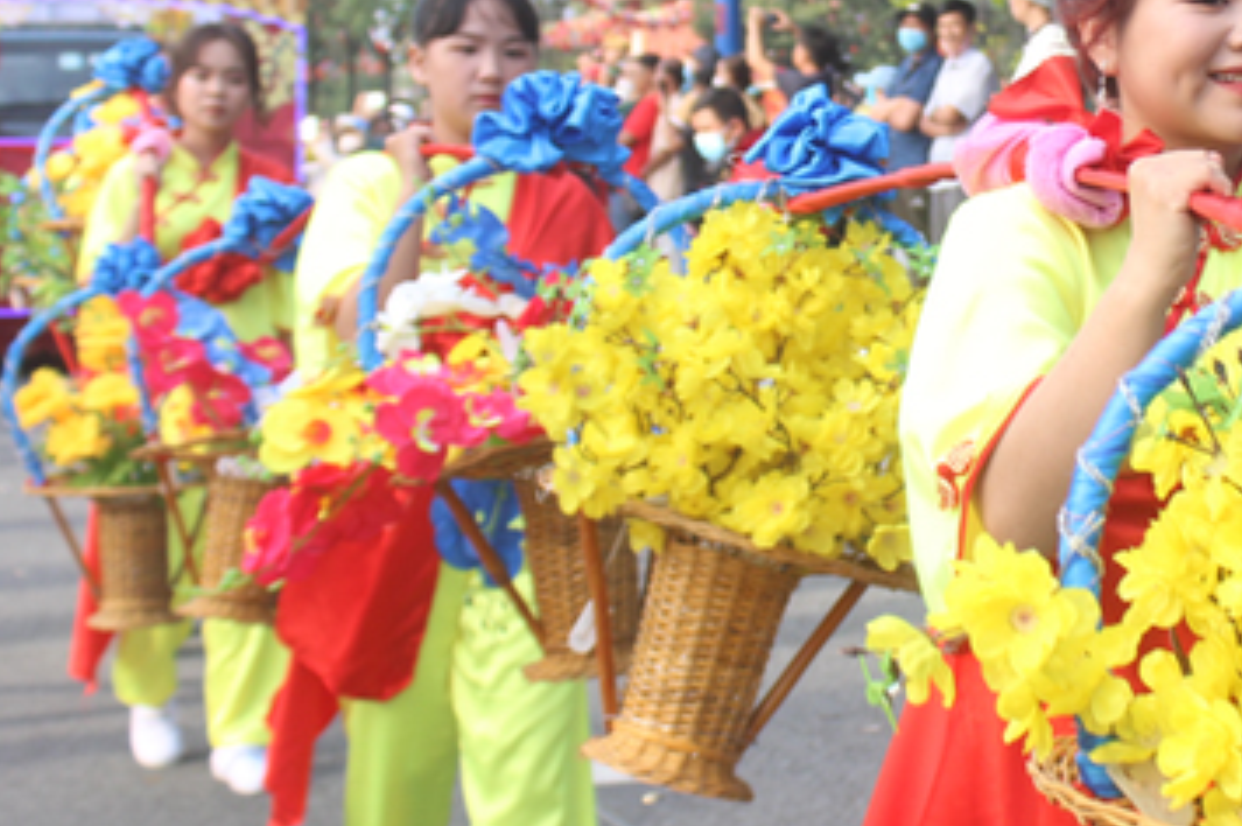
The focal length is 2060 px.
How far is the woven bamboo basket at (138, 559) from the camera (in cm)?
528.5
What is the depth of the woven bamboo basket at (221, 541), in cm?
427.7
